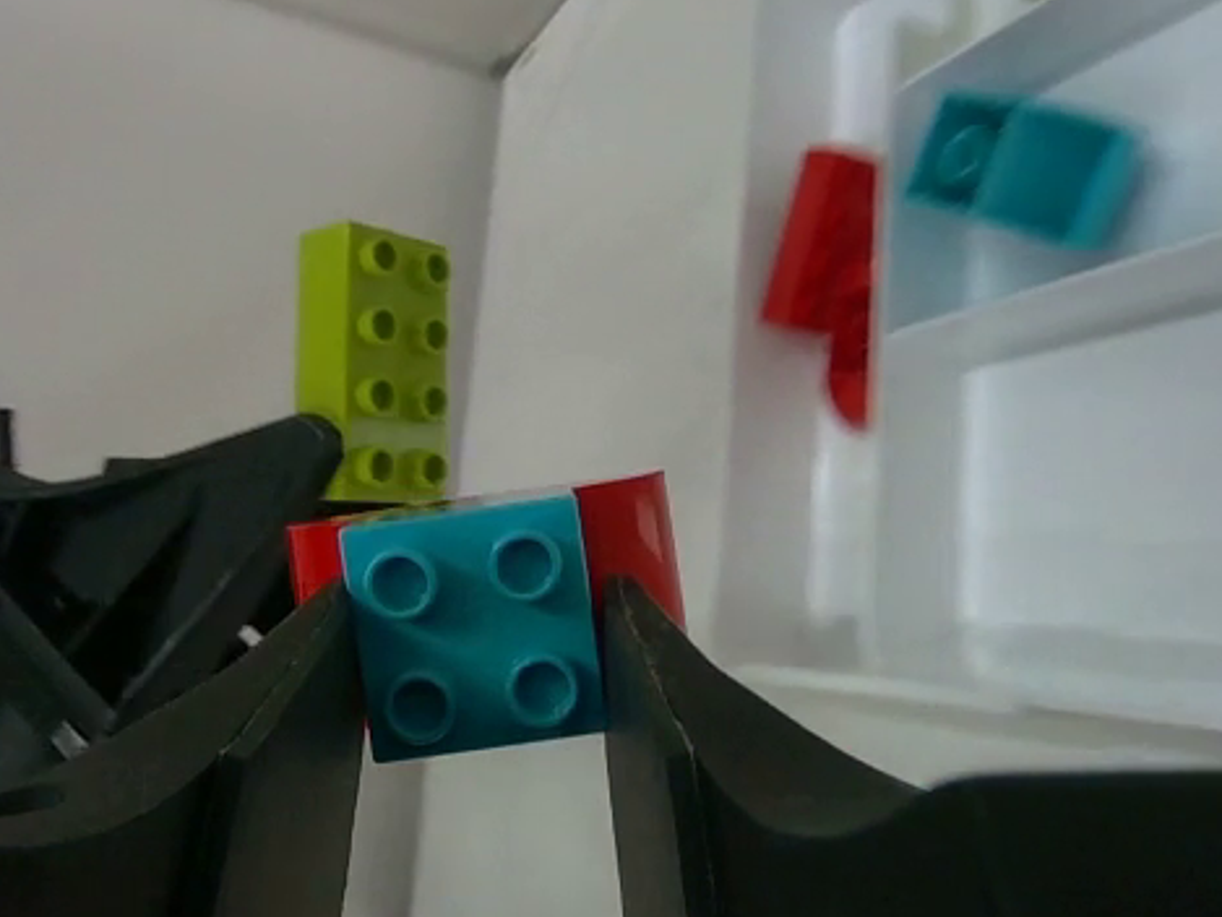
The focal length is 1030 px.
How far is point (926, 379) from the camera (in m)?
0.306
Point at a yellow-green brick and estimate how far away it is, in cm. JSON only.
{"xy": [371, 282], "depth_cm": 23.6}
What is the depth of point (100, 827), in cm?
6.4
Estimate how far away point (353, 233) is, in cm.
23.1
